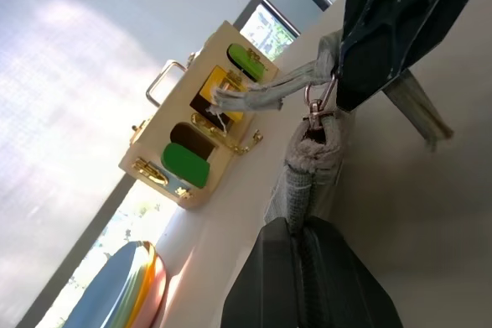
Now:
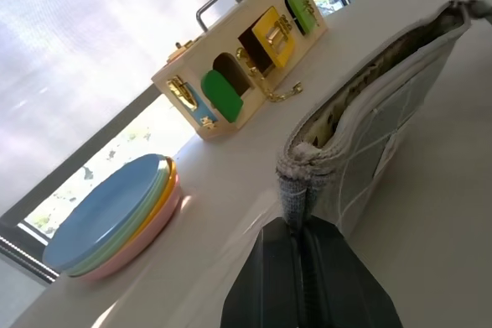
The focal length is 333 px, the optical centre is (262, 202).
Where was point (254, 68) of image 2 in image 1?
[213, 128]
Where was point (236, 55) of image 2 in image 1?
[192, 121]
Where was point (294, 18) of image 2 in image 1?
[242, 70]
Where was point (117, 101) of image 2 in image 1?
[99, 193]
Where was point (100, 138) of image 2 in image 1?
[89, 234]
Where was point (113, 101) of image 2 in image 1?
[95, 194]
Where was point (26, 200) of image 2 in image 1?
[27, 317]
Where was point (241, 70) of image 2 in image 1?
[201, 134]
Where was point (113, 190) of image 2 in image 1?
[103, 287]
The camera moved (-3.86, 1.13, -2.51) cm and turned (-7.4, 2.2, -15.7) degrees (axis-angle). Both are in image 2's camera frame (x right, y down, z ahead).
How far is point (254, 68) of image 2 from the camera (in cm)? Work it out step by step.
Match in image 1: (213, 128)
Lens distortion: small
Corrected for the turn = (213, 128) rotated by (7.4, -2.2, 15.7) degrees = (227, 68)
Shift in x = 227 - 254 = -27 px
Pixels from centre = 227 - 262 = -35 px
Depth = (focal length * move right - pixels from centre * move ahead) / shift = (333 * (-3.86) - (-35) * (-2.51)) / (-27) = (-1285.38 - 87.85) / (-27) = -1373.23 / (-27) = 50.9 cm
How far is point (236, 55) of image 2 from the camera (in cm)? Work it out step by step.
Match in image 1: (192, 121)
Lens distortion: small
Corrected for the turn = (192, 121) rotated by (7.4, -2.2, 15.7) degrees = (207, 54)
Shift in x = 207 - 236 = -29 px
Pixels from centre = 207 - 262 = -55 px
Depth = (focal length * move right - pixels from centre * move ahead) / shift = (333 * (-3.86) - (-55) * (-2.51)) / (-29) = (-1285.38 - 138.05) / (-29) = -1423.43 / (-29) = 49.1 cm
